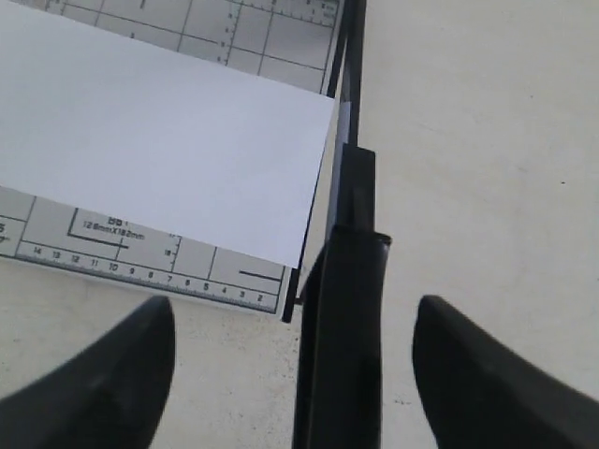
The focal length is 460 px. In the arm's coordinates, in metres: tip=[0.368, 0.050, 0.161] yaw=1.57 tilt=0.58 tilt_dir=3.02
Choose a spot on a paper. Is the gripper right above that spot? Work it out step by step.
Paper: at (194, 149)
Going straight down, the gripper lands at: (271, 314)
Gap right in the image ~ -0.048 m
Gap up in the image ~ 0.093 m
Image right, in the arm's axes = (cos(yaw), sin(yaw)) = (cos(1.57), sin(1.57)) = (0.001, 1.000)
Image up, in the arm's axes = (-sin(yaw), cos(yaw)) = (-1.000, 0.001)
Move = gap right * image right + gap up * image up = -0.048 * (0.001, 1.000) + 0.093 * (-1.000, 0.001) = (-0.093, -0.048) m
New position = tip + move = (0.368, 0.050) + (-0.093, -0.048) = (0.275, 0.002) m
Distance to move = sqrt((-0.093)**2 + (-0.048)**2) = 0.105 m
Lined up (within 0.02 m)? 0.105 >= 0.02, so no
